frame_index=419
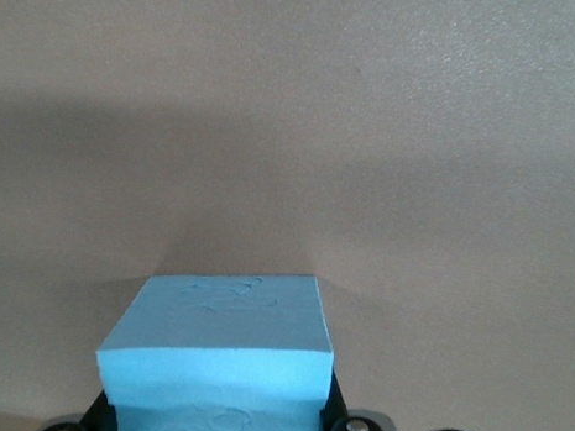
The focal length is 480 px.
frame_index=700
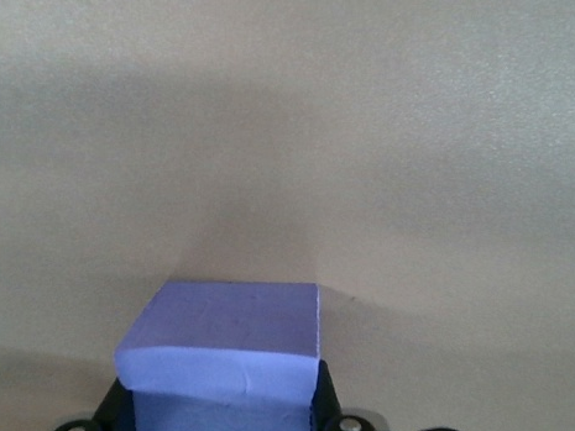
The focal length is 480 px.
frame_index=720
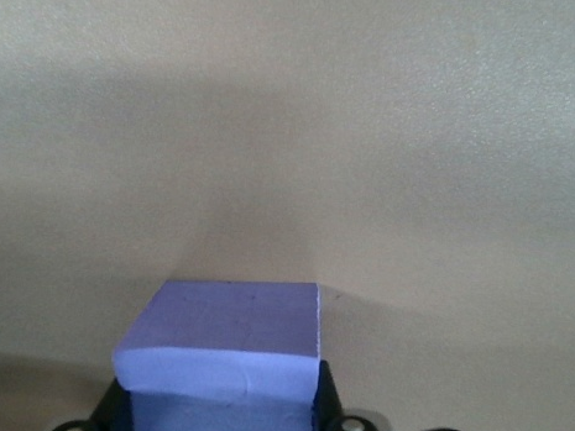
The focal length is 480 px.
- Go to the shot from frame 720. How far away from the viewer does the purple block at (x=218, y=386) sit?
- Looks like 13.0 cm.
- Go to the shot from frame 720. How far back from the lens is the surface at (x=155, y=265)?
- Around 18.3 cm.
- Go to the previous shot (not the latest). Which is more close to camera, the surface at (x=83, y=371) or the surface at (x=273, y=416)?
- The surface at (x=273, y=416) is closest.
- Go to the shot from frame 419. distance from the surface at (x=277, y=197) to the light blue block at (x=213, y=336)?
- 6.2 cm
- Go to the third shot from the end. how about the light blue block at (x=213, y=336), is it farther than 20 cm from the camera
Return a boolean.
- false
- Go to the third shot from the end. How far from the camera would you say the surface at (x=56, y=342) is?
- It's 17.8 cm away.
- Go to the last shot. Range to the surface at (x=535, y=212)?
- 17.5 cm or so.
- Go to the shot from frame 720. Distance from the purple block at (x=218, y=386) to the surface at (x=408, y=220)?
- Approximately 9.0 cm.
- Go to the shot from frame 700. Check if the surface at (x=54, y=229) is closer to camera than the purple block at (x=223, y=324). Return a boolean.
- false
